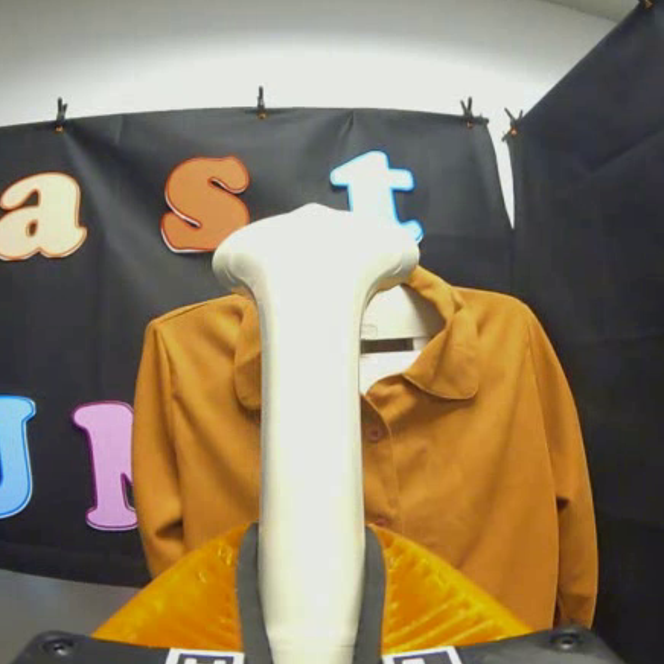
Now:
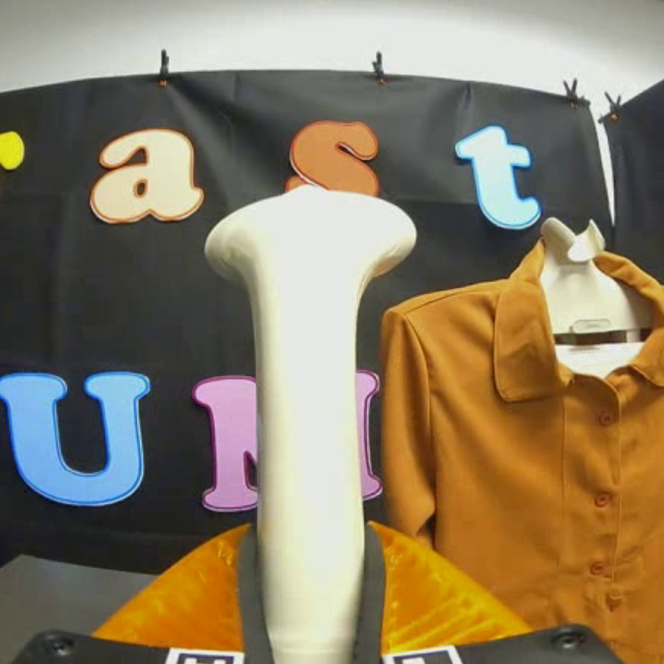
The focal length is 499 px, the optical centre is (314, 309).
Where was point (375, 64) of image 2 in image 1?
[257, 99]
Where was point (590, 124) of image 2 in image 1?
[488, 142]
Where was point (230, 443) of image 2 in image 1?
[107, 465]
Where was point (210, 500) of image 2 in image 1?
[92, 517]
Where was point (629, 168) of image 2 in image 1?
[527, 183]
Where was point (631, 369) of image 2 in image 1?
[402, 379]
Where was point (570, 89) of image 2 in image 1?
[466, 108]
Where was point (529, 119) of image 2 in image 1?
[418, 142]
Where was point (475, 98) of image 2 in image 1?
[359, 125]
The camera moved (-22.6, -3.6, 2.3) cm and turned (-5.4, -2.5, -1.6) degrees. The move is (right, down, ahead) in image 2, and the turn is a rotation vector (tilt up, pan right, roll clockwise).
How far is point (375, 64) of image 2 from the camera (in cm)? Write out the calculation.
Match in image 1: (257, 99)
Lens distortion: too large to triangulate
Estimated depth: about 111.5 cm
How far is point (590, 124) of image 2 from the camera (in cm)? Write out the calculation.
Match in image 1: (488, 142)
Lens distortion: too large to triangulate
Estimated depth: about 119.3 cm
